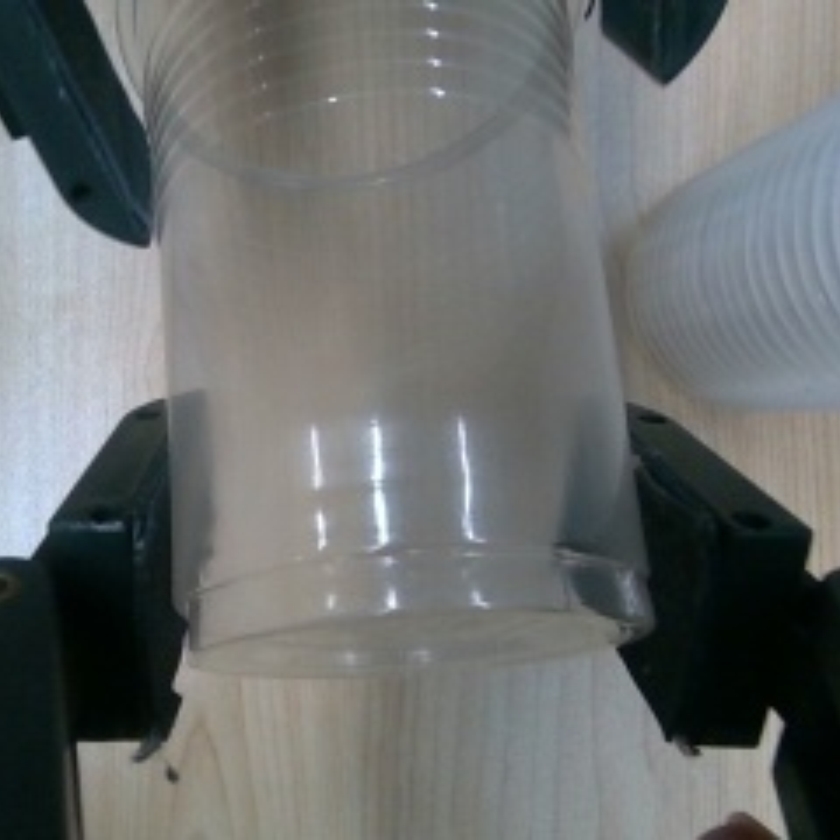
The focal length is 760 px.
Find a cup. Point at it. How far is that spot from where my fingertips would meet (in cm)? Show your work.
Where the fingertips would meet: at (373, 463), depth ~ 11.2 cm
Cup: at (404, 516), depth ~ 6.9 cm
Forward = object depth - fingertip depth = 6.9 - 11.2 = -4.3 cm
Right of the fingertips ~ -0.1 cm
Down from the fingertips ~ 0.2 cm
Total distance = sqrt(forward**2 + right**2 + down**2) = sqrt((-4.3)**2 + (-0.1)**2 + 0.2**2) = 4.3 cm
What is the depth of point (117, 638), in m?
0.07
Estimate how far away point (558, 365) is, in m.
0.08
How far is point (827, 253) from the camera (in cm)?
14.0
